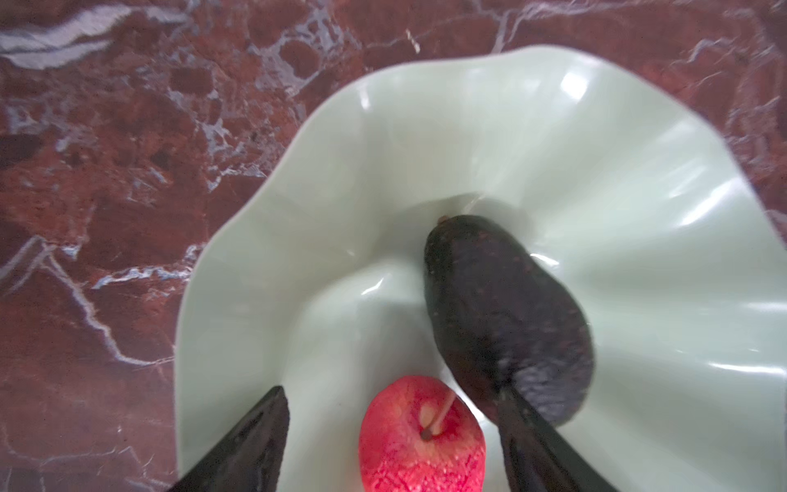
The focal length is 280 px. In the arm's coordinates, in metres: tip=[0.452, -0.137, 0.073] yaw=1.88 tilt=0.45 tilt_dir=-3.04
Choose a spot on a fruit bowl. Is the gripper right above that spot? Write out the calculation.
Fruit bowl: pixel (534, 139)
Going straight down, the gripper lands at: (380, 346)
Offset right in the image ≈ 0.059 m
Offset up in the image ≈ 0.089 m
Image right, in the arm's axes = (cos(yaw), sin(yaw)) = (cos(1.88), sin(1.88)) = (-0.304, 0.953)
Image up, in the arm's axes = (-sin(yaw), cos(yaw)) = (-0.953, -0.304)
Move = offset right × image right + offset up × image up = 0.059 × (-0.304, 0.953) + 0.089 × (-0.953, -0.304) = (-0.103, 0.029) m
Target = tip + move = (0.452, -0.137) + (-0.103, 0.029) = (0.349, -0.108) m
Length of the move = √((-0.103)² + 0.029²) = 0.107 m
Lined up (within 0.02 m)? 0.107 ≥ 0.02, so no
